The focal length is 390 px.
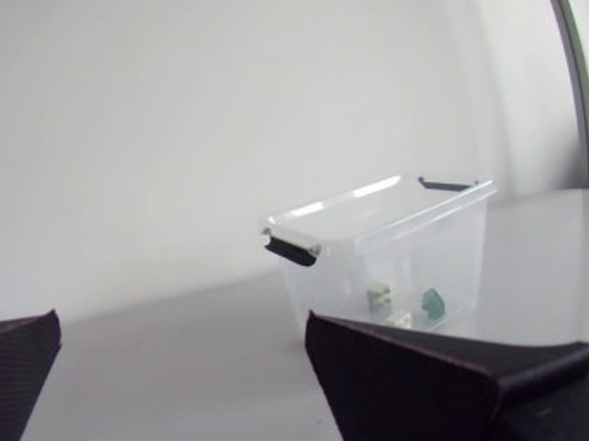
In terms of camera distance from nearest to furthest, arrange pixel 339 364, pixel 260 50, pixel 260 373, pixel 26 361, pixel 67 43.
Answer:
pixel 26 361 < pixel 339 364 < pixel 260 373 < pixel 67 43 < pixel 260 50

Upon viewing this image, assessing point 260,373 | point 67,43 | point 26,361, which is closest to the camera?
point 26,361

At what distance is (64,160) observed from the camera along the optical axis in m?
0.65

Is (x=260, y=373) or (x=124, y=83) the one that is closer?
(x=260, y=373)

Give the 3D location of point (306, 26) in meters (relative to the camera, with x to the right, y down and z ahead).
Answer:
(0.048, -0.414, 0.774)

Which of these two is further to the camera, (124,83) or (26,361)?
(124,83)

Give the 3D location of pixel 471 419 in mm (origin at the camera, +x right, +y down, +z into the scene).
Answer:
(33, 32, 56)

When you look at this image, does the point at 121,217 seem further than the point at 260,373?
Yes

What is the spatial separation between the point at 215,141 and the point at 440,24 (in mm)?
685

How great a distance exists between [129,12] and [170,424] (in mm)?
726

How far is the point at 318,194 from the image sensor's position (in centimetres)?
84.1

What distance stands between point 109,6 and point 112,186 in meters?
0.38

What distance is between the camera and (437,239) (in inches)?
16.62

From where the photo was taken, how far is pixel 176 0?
26.47 inches

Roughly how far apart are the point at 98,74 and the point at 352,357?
0.74 meters

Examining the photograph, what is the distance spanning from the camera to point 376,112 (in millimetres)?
862

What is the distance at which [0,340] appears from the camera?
0.06 metres

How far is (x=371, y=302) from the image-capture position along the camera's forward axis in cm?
39.5

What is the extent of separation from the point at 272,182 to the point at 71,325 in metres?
0.52

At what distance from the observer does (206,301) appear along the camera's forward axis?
0.72 meters

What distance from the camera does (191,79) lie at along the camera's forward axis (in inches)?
27.99

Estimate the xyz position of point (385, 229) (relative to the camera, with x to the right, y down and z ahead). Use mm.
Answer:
(89, 8, 370)

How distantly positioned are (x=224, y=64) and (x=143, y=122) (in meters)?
0.20
